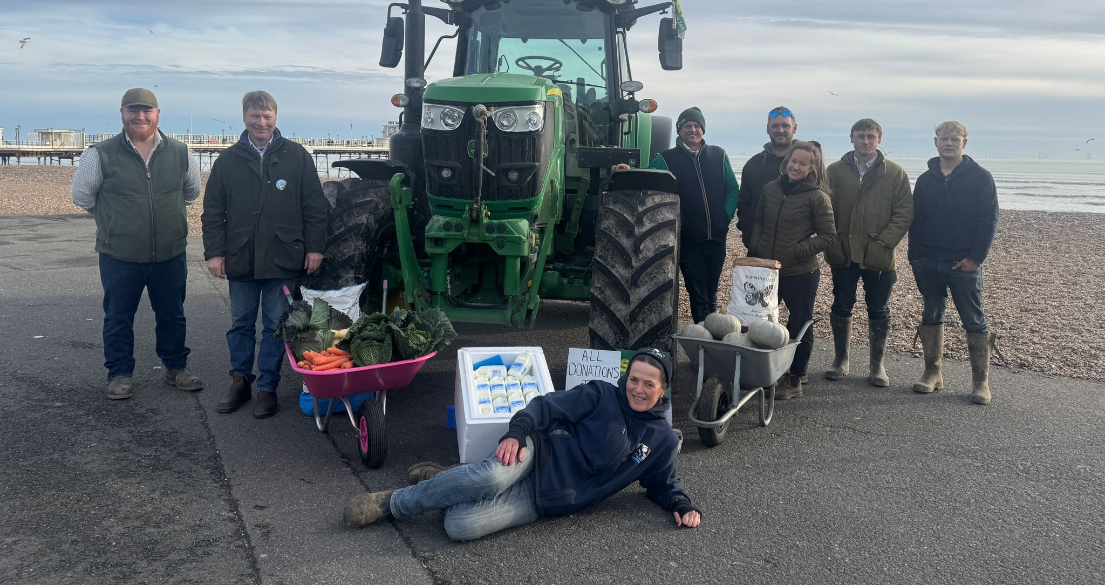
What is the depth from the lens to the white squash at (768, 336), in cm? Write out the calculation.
Opposite edges: (746, 334), (789, 334)
Real size across the line of sight ≈ 25.1 cm
Apparent size = 789 − 746 = 43 px
Focal length ≈ 810 px
Depth = focal length × real size / apparent size = 810 × 25.1 / 43 = 472.8 cm
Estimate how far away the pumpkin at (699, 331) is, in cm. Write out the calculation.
Opposite edges: (679, 332), (713, 336)
Real size across the line of sight ≈ 20.6 cm
Apparent size = √((713 − 679)² + (336 − 332)²) = 34 px
Depth = focal length × real size / apparent size = 810 × 20.6 / 34 = 490.8 cm
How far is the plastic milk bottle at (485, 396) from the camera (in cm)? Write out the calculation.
Opposite edges: (481, 377), (485, 414)
Real size across the line of sight ≈ 20.3 cm
Apparent size = √((485 − 481)² + (414 − 377)²) = 37 px
Depth = focal length × real size / apparent size = 810 × 20.3 / 37 = 444.4 cm
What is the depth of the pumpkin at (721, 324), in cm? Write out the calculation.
Opposite edges: (702, 325), (741, 325)
Real size across the line of sight ≈ 24.0 cm
Apparent size = 741 − 702 = 39 px
Depth = focal length × real size / apparent size = 810 × 24.0 / 39 = 498.5 cm
